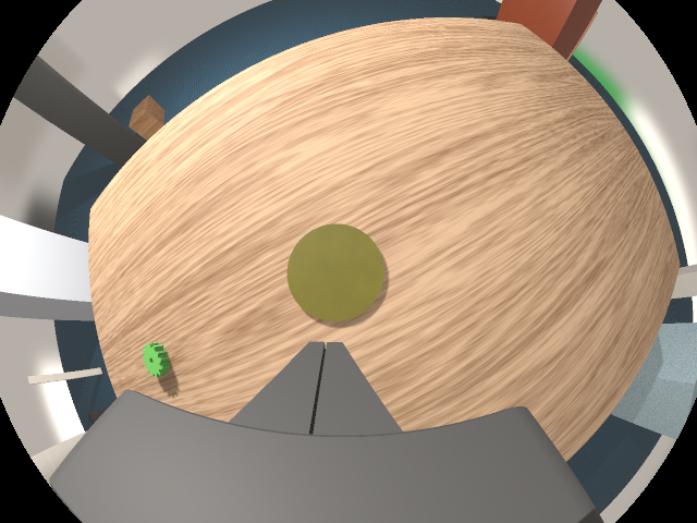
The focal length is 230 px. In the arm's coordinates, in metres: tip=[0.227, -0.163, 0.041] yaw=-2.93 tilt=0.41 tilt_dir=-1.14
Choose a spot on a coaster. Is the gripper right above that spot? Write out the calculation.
Coaster: pixel (335, 272)
Where the gripper would land: (349, 324)
Offset right in the picture: about -0.012 m
Offset up in the picture: about 0.051 m
Picture right, in the arm's axes = (cos(yaw), sin(yaw)) = (cos(-2.93), sin(-2.93)) = (-0.978, -0.210)
Picture up, in the arm's axes = (-sin(yaw), cos(yaw)) = (0.210, -0.978)
Move = offset right * picture right + offset up * picture up = -0.012 * (-0.978, -0.210) + 0.051 * (0.210, -0.978) = (0.022, -0.047) m
Goal = tip + move = (0.227, -0.163) + (0.022, -0.047) = (0.249, -0.210) m
Length of the move = sqrt(0.022^2 + (-0.047)^2) = 0.052 m
Lined up (within 0.02 m)? 0.052 >= 0.02, so no
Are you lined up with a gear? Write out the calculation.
Gear: pixel (156, 360)
Where the gripper would land: (349, 324)
Offset right in the picture: about -0.254 m
Offset up in the picture: about -0.064 m
Picture right, in the arm's axes = (cos(yaw), sin(yaw)) = (cos(-2.93), sin(-2.93)) = (-0.978, -0.210)
Picture up, in the arm's axes = (-sin(yaw), cos(yaw)) = (0.210, -0.978)
Move = offset right * picture right + offset up * picture up = -0.254 * (-0.978, -0.210) + (-0.064) * (0.210, -0.978) = (0.235, 0.116) m
Goal = tip + move = (0.227, -0.163) + (0.235, 0.116) = (0.462, -0.047) m
Length of the move = sqrt(0.235^2 + 0.116^2) = 0.262 m
Lined up (within 0.02 m)? 0.262 >= 0.02, so no
